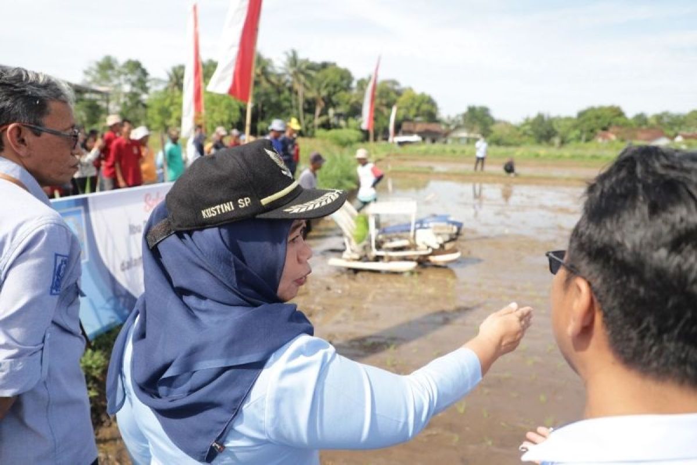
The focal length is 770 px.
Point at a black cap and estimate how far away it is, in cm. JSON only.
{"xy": [240, 192], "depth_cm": 107.7}
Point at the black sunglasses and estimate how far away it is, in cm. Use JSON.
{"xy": [57, 133], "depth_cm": 142.4}
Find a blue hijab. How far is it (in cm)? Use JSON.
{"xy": [205, 328], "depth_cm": 104.8}
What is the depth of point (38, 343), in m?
1.250
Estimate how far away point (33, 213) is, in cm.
125.8
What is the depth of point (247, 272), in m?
1.063
